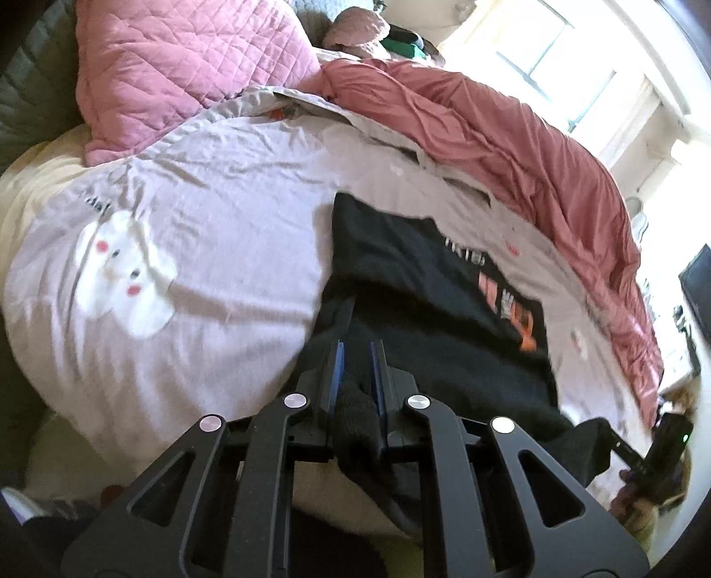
Query: From where this photo was taken, how far away is pixel (506, 74)? Roughly is fine.
Result: about 205 centimeters
Query: Which is nearer in depth, pixel (143, 286) or pixel (410, 148)?
Result: pixel (143, 286)
Query: Please tell me the depth of pixel (232, 393) as seen from the camera. Roughly is fine.
Result: about 16 centimeters
